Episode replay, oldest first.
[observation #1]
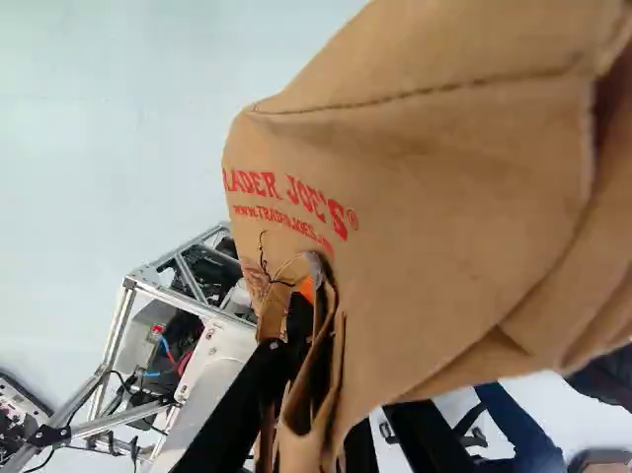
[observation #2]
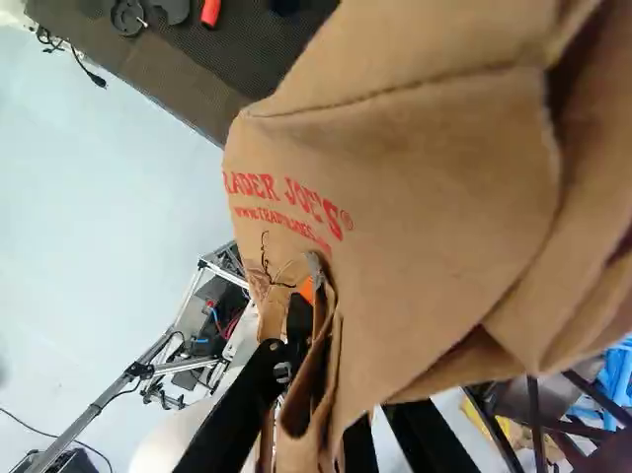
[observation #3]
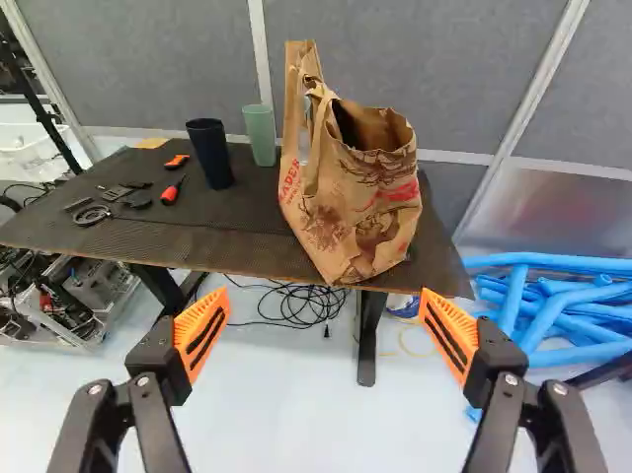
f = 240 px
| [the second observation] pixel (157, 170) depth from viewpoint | 1145 millimetres. |
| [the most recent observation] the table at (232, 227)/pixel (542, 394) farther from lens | The table at (232, 227). |
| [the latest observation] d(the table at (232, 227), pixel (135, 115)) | 842 millimetres. |
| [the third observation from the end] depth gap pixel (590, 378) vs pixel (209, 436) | 867 millimetres. |
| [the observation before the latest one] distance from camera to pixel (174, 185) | 1163 millimetres. |
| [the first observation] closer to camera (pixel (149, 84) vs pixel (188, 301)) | Pixel (188, 301). |
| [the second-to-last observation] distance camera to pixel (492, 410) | 880 millimetres. |
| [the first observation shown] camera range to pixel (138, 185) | 934 millimetres. |
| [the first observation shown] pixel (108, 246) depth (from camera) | 1008 millimetres. |
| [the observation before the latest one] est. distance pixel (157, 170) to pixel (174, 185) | 110 millimetres. |
